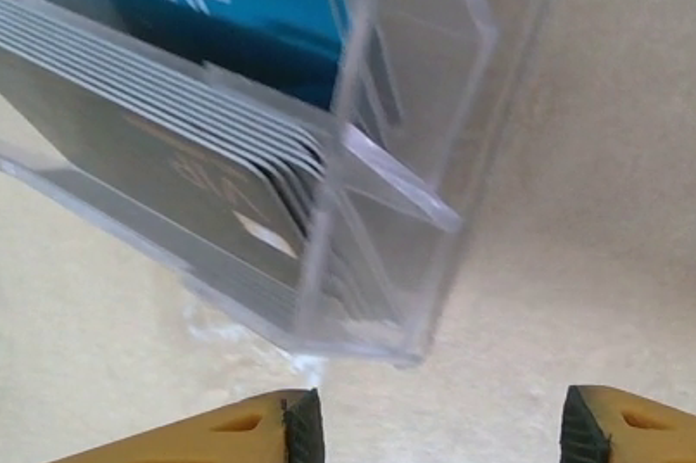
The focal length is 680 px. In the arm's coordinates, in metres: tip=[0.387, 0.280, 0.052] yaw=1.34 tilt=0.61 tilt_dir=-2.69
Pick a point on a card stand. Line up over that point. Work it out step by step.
Card stand: at (451, 6)
Going straight down, the gripper lands at: (526, 352)
Error right in the image ~ -0.014 m
Error up in the image ~ 0.067 m
Image right, in the arm's axes = (cos(yaw), sin(yaw)) = (cos(1.34), sin(1.34)) = (0.229, 0.973)
Image up, in the arm's axes = (-sin(yaw), cos(yaw)) = (-0.973, 0.229)
Move = error right * image right + error up * image up = -0.014 * (0.229, 0.973) + 0.067 * (-0.973, 0.229) = (-0.068, 0.002) m
New position = tip + move = (0.387, 0.280) + (-0.068, 0.002) = (0.319, 0.282) m
Distance to move = sqrt((-0.068)**2 + 0.002**2) = 0.068 m
Lined up to begin with (within 0.02 m)? 0.068 >= 0.02, so no
